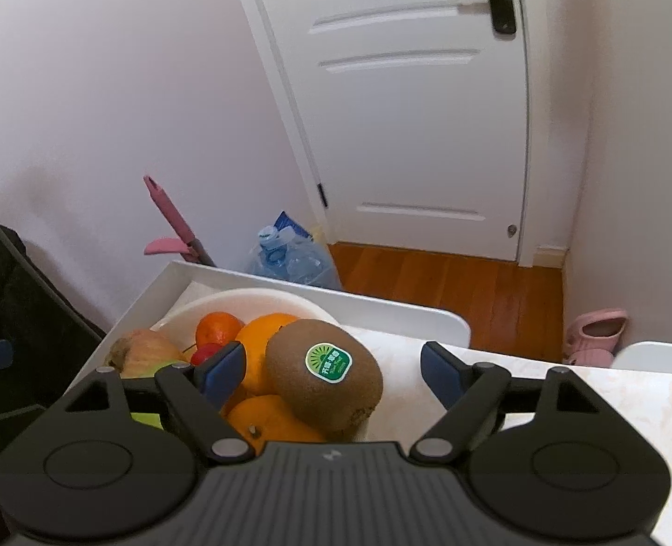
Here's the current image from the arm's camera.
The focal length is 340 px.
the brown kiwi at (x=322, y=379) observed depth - 15.0 centimeters
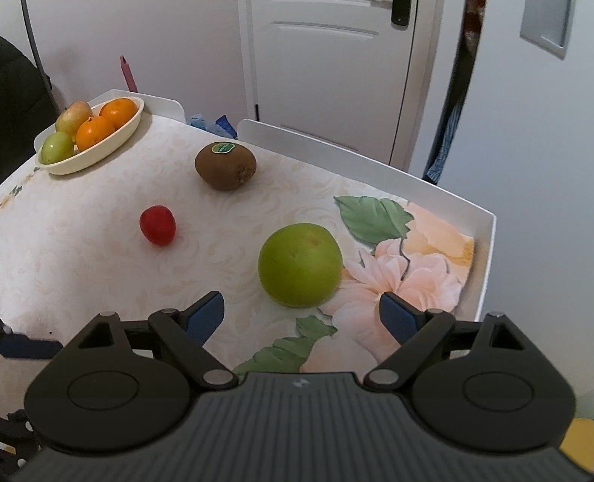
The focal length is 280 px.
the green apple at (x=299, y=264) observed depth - 15.7 centimeters
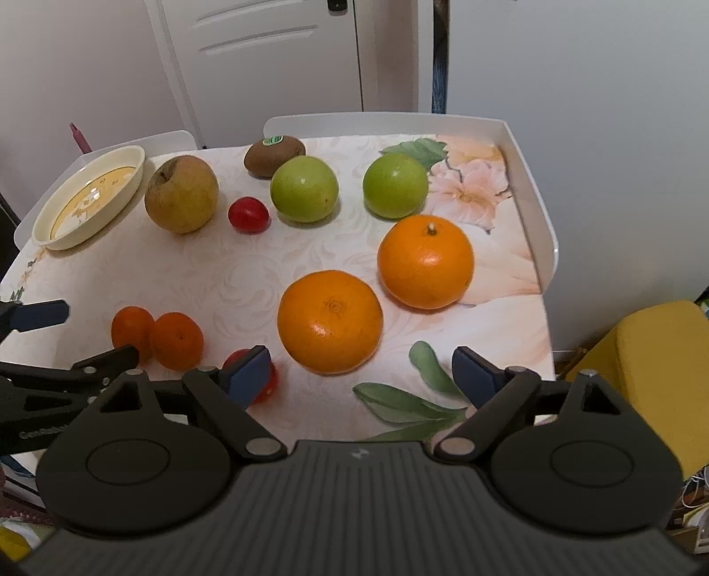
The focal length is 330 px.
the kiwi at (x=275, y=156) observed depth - 29.7 centimeters
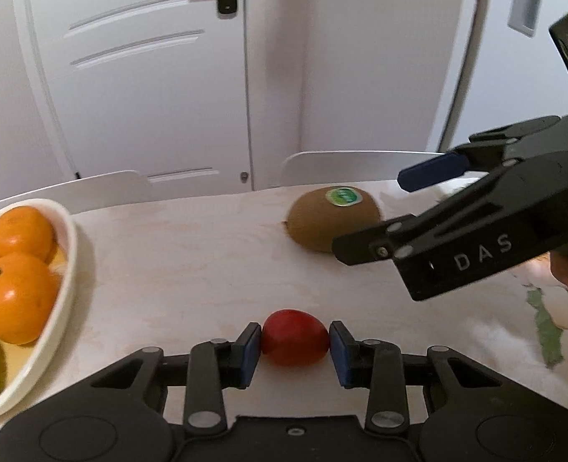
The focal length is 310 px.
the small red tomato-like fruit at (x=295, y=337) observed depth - 13.3 centimeters
